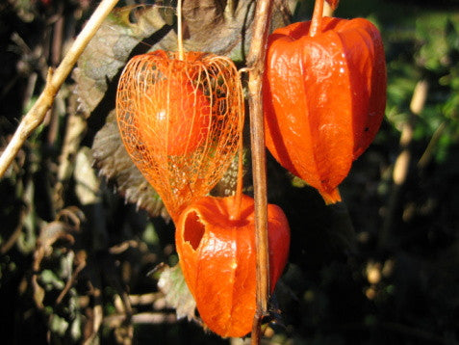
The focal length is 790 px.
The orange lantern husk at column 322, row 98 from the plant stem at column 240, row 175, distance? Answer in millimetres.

It's about 33 mm.

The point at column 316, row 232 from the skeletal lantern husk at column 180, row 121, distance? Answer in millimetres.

It's about 87 mm.

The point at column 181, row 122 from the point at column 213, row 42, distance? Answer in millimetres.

It's about 49 mm.

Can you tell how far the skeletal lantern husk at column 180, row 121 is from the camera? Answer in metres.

Somewhere near 0.237 m.

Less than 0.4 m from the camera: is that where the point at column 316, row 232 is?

yep

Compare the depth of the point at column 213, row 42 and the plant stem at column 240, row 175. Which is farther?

It would be the point at column 213, row 42.

